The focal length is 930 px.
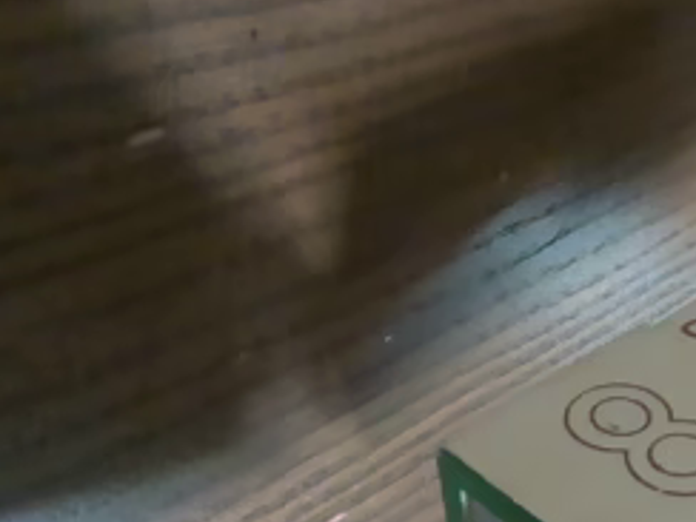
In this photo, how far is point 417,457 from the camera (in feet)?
0.416

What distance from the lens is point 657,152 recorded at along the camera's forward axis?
0.145m

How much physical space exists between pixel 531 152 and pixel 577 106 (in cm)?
1.0

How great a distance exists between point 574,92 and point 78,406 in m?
0.075

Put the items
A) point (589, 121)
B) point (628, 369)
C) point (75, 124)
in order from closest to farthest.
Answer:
point (75, 124)
point (628, 369)
point (589, 121)

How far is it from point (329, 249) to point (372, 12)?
0.082 feet

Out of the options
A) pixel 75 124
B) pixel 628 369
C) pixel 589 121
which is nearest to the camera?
pixel 75 124

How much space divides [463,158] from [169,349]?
0.141 ft

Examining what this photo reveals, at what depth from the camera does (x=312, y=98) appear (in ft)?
0.310

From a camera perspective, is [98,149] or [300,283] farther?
[300,283]

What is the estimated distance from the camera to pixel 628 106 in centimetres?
13.4

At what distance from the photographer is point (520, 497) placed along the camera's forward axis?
8.7cm

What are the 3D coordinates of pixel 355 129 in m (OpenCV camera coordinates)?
(0.001, -0.014, 0.100)

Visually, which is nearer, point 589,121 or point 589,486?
point 589,486

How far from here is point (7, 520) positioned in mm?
86

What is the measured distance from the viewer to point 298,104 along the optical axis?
0.307 ft

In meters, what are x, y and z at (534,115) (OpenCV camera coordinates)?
(0.025, -0.019, 0.120)

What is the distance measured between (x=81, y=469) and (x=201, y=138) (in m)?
0.033

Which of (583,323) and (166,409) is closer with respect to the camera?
(166,409)

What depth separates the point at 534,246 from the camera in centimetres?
13.0

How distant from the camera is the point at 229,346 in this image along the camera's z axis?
9.7cm

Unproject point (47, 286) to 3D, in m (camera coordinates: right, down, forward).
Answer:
(-0.025, 0.002, 0.082)
